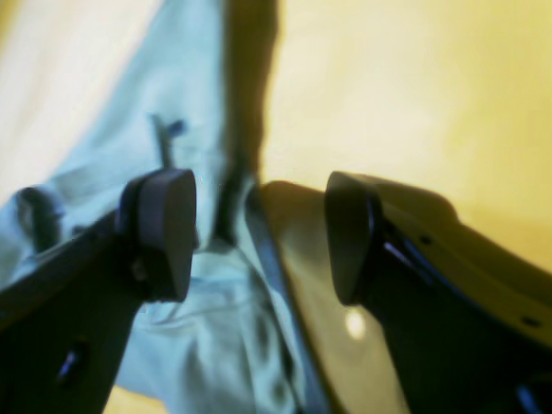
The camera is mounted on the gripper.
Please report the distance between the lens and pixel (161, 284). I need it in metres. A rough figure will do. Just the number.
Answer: 0.09
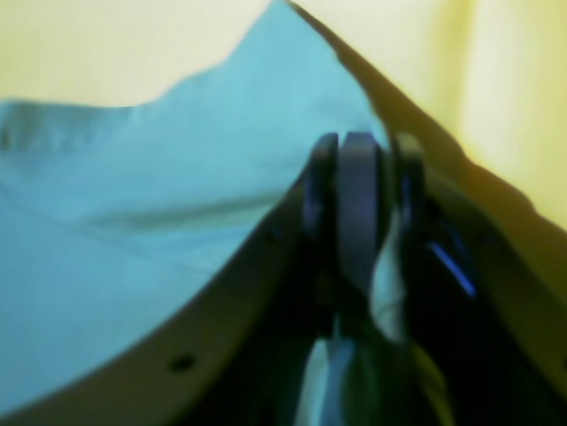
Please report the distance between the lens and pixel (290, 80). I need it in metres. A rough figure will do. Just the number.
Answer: 0.15
